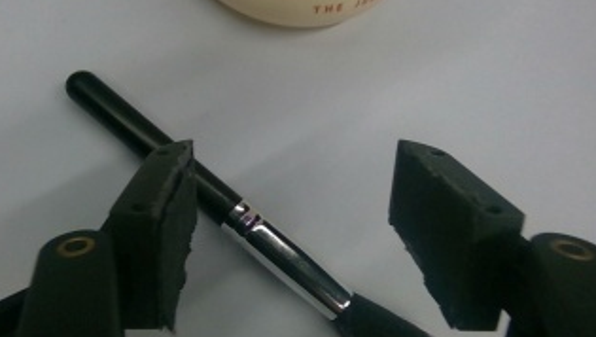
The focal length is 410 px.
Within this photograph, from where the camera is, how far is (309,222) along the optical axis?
14.8cm

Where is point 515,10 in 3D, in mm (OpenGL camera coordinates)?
(103, 76, -201)

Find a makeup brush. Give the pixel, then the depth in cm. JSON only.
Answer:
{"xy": [237, 218], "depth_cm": 13.3}

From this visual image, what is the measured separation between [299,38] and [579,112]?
0.13m

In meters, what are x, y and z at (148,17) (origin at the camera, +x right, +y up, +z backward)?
(-0.060, 0.060, -0.157)

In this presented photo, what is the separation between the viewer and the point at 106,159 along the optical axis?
138 millimetres

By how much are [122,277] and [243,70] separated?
0.352 feet

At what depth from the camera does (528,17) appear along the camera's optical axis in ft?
0.66

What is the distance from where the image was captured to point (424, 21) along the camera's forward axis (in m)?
0.19

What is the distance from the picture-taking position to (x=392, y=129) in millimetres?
167

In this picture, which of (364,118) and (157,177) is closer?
(157,177)

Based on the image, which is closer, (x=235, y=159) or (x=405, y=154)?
(x=405, y=154)

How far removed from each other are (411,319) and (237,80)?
0.11 m

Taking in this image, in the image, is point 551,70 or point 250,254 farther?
point 551,70

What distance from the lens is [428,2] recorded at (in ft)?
0.62

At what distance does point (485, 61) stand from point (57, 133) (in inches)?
7.03

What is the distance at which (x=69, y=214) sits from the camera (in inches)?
5.12

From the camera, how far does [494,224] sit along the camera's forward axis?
72 millimetres
